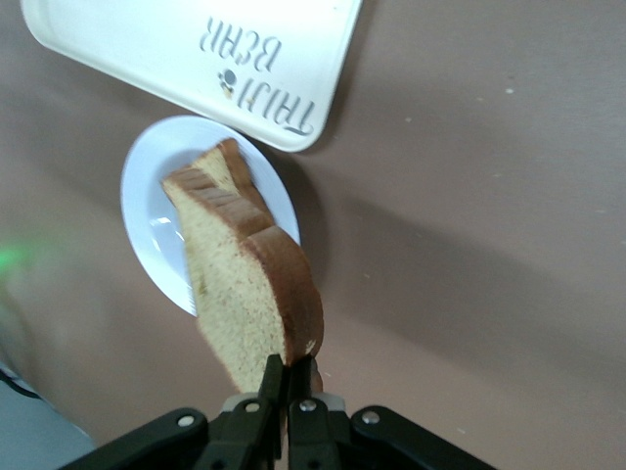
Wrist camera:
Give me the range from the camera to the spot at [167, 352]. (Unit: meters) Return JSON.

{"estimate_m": 0.534}

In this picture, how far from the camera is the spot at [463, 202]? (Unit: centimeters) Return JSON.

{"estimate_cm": 30.2}

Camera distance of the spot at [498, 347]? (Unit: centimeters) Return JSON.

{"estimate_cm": 32.8}

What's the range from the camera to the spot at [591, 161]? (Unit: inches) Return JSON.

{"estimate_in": 10.2}

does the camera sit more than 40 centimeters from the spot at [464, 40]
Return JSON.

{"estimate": false}

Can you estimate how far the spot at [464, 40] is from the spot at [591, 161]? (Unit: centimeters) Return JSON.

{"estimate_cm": 12.2}

